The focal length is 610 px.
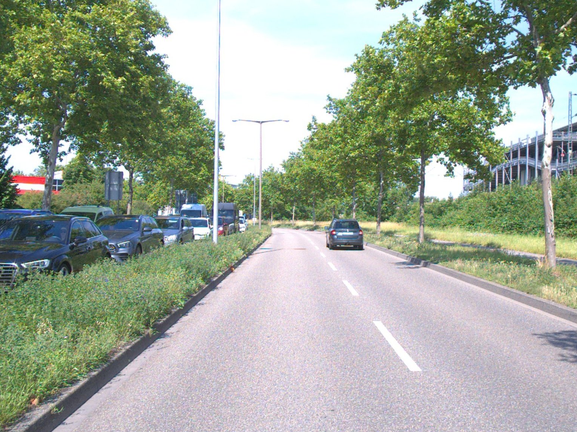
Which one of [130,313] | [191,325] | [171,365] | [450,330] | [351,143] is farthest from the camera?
[351,143]

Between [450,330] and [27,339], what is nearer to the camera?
[27,339]

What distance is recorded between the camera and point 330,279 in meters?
15.7

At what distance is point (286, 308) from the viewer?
1061 centimetres

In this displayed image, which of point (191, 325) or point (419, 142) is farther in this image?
point (419, 142)

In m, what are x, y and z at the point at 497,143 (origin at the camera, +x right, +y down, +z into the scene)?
(10.11, -3.37, 28.96)

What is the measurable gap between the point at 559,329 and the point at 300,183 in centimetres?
6858

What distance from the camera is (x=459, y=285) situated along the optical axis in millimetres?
14226

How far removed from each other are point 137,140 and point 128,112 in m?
1.71

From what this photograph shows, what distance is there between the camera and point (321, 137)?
147 ft

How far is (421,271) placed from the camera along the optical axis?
17862 millimetres

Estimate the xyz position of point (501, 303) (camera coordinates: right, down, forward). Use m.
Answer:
(3.97, 1.56, 11.18)

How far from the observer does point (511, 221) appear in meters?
44.5

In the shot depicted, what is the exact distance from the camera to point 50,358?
4.96m

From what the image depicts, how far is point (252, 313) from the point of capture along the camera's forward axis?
10050mm

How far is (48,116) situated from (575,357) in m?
23.2

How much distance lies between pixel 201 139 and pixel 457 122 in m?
34.6

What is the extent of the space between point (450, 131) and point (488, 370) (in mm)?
24314

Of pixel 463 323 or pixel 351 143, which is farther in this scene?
pixel 351 143

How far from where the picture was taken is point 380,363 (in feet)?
21.4

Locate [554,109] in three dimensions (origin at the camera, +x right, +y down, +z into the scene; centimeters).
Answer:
(663, -252, 1488)

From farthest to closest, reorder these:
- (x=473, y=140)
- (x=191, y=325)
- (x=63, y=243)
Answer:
(x=473, y=140), (x=63, y=243), (x=191, y=325)

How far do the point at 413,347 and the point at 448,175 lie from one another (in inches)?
839
